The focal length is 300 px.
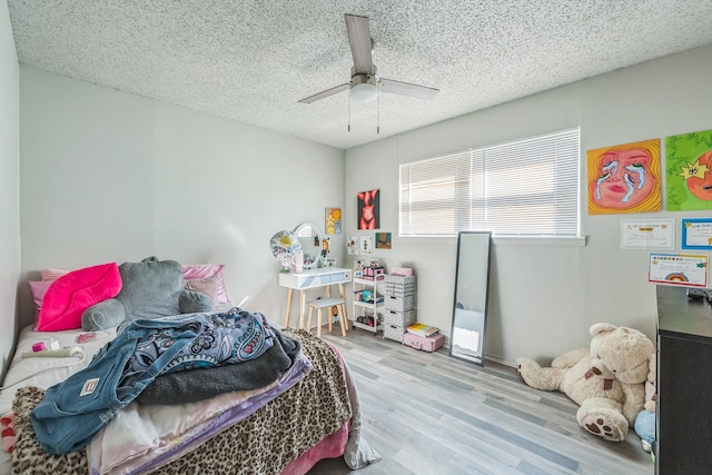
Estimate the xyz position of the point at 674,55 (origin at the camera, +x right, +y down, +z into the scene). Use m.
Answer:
(2.15, -1.23, 2.03)

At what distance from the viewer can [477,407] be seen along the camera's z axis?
7.04 feet

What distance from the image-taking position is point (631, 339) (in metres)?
1.97

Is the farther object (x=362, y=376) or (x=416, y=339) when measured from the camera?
(x=416, y=339)

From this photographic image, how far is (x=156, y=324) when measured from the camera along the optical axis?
46.3 inches

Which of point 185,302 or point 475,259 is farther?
point 475,259

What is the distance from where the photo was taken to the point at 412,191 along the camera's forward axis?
359cm

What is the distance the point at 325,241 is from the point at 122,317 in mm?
2351

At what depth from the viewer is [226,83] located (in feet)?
8.04

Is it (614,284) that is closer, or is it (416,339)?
(614,284)

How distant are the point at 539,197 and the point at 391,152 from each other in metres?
1.75

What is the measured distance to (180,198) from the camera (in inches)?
113

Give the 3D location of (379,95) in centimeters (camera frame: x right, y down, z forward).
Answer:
(21, -125, 265)

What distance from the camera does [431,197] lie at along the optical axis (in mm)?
3418

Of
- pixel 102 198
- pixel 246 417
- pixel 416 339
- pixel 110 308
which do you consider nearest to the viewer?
pixel 246 417

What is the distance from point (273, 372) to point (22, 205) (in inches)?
93.0

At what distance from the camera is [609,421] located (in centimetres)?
177

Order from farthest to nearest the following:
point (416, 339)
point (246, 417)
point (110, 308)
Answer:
point (416, 339), point (110, 308), point (246, 417)

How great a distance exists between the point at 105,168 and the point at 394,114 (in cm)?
261

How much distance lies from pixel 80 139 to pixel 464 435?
3504mm

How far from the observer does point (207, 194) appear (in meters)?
3.05

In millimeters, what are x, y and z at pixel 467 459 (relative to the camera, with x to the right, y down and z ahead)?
(616, 1226, 1661)

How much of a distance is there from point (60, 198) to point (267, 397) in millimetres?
2353
